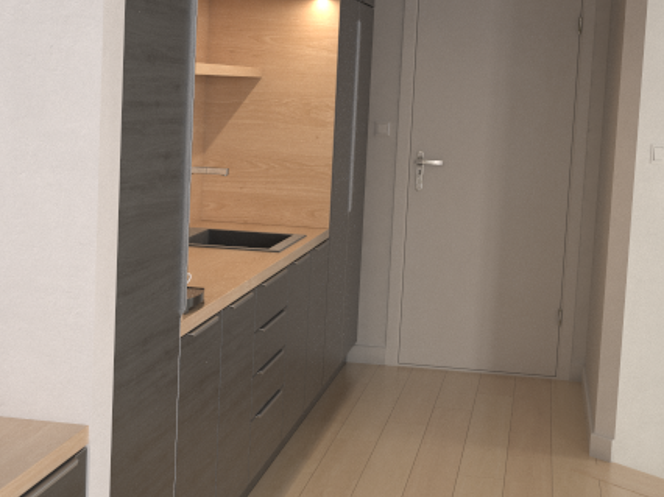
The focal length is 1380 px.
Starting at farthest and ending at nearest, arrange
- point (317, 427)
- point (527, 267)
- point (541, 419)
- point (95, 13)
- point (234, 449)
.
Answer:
1. point (527, 267)
2. point (541, 419)
3. point (317, 427)
4. point (234, 449)
5. point (95, 13)

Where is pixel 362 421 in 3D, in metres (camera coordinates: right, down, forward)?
(0.13, 0.78, 6.23)

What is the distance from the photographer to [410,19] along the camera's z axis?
7.29 meters

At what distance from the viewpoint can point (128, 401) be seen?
324 centimetres

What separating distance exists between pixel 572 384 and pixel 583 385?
0.35m

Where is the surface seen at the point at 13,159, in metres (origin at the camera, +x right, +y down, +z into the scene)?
(-0.68, -0.19, 2.91)

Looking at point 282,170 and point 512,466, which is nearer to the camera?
point 512,466

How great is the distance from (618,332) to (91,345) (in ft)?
10.8

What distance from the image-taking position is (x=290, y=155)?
622 cm

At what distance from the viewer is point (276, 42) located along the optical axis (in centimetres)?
618

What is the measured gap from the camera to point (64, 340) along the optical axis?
2.94 meters

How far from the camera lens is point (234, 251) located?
5.25 meters

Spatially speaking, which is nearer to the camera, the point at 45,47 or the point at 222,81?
the point at 45,47

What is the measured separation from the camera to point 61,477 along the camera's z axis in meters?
2.80

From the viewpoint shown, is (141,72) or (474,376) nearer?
(141,72)

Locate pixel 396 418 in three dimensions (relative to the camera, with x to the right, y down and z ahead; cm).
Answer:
(29, 77, 633)

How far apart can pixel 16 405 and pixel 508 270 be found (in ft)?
15.4

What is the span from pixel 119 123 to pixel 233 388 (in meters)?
1.58

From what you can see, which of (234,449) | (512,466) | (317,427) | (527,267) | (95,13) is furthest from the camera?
(527,267)

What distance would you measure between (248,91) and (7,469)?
3813 millimetres

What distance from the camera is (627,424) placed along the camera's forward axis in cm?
582

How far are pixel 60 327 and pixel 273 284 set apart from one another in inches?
81.7

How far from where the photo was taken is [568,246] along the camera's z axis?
7297mm
